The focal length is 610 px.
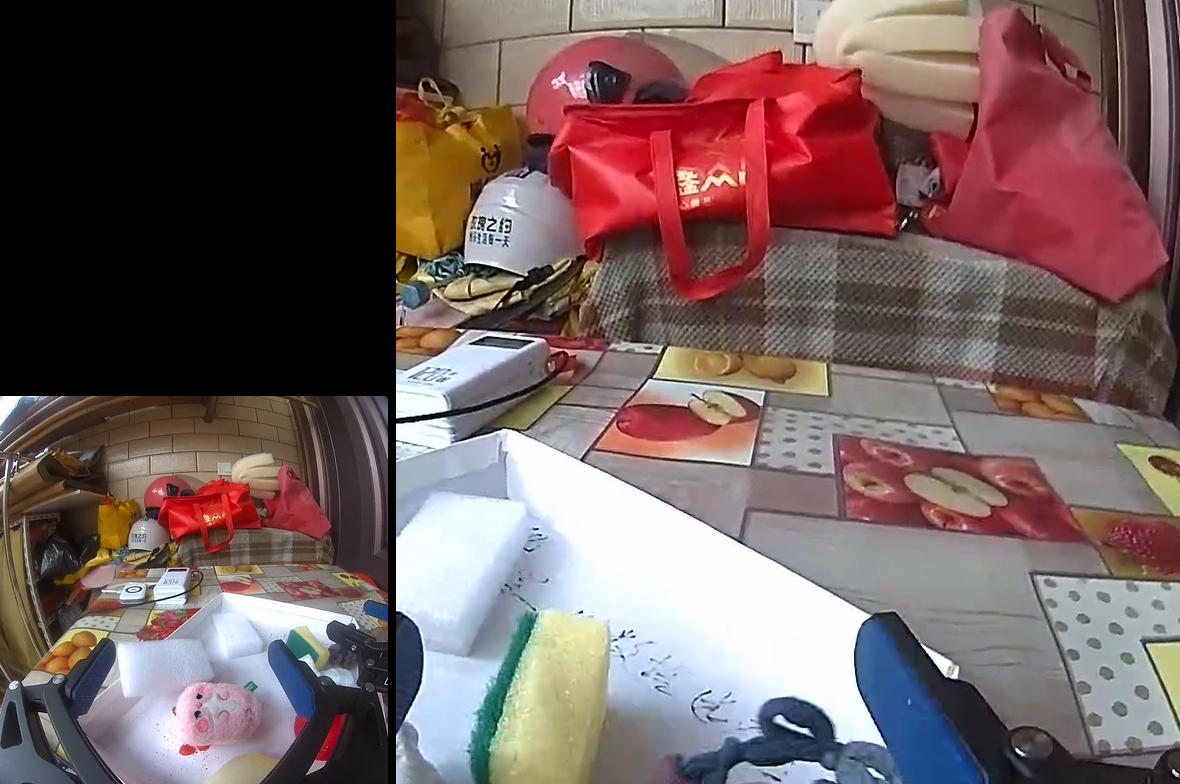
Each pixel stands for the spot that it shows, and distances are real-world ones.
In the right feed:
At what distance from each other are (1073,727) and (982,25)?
70.9cm

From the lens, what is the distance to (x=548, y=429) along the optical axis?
399mm

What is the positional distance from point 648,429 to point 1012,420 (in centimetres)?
31.3

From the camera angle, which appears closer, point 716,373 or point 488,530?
point 488,530

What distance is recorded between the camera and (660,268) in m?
0.70

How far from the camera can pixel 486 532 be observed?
0.23 metres

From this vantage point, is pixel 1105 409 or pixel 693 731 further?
pixel 1105 409

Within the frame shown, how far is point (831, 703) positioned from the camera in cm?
19.1

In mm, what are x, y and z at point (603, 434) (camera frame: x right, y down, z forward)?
(-126, 28, 401)

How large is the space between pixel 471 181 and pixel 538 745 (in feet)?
2.90

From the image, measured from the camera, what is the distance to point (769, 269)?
692 mm

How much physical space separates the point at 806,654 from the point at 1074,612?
0.526 feet

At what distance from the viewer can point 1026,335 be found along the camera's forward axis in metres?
0.66

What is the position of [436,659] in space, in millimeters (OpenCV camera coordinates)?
(-126, 99, 181)

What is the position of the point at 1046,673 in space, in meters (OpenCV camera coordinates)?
(0.120, 0.116, 0.230)

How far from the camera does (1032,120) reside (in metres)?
0.62

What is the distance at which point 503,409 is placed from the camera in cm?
40.9

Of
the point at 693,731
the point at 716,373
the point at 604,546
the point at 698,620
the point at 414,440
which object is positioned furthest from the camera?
the point at 716,373

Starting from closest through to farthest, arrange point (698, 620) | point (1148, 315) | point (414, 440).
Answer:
1. point (698, 620)
2. point (414, 440)
3. point (1148, 315)

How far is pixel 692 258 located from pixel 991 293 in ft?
1.13

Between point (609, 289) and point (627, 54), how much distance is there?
0.36 metres

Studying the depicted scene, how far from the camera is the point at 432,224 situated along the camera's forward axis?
76.5cm

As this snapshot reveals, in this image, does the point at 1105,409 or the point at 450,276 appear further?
the point at 450,276
